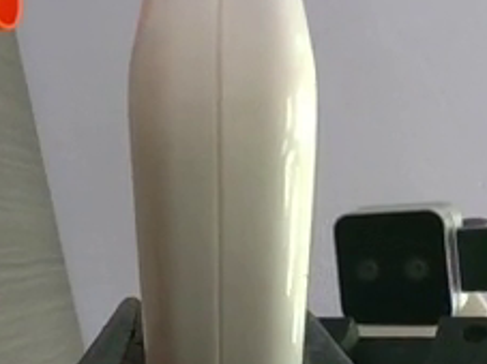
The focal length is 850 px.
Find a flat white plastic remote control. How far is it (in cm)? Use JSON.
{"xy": [224, 114], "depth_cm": 7.6}
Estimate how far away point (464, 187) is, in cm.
75.9
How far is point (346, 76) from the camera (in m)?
0.774
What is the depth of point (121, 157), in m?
0.784
